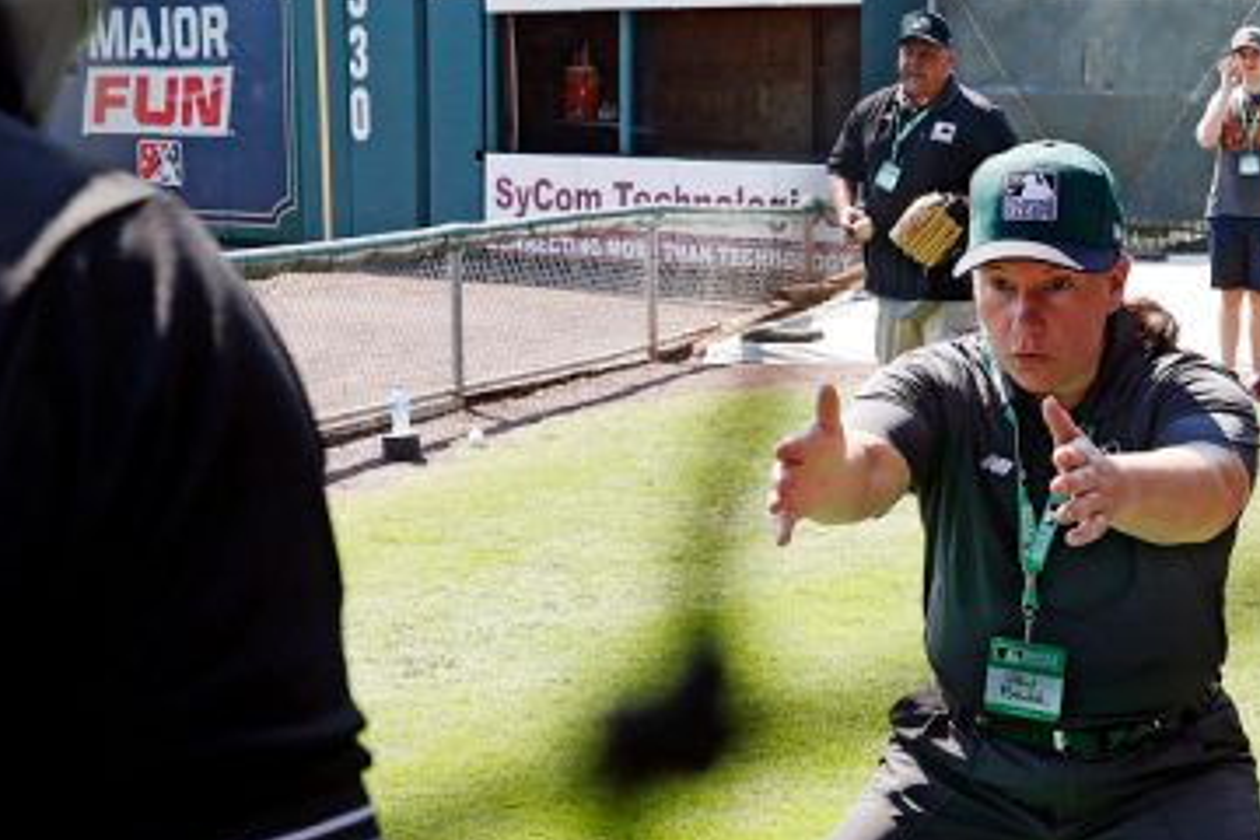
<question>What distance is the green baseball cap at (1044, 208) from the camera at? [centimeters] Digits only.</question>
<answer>464.6</answer>
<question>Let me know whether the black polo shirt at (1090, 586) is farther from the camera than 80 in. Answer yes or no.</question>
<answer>Yes.</answer>
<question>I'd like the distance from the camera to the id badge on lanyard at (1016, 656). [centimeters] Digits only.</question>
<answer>462.5</answer>
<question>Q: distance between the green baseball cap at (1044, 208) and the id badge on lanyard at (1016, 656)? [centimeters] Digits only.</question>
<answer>52.9</answer>
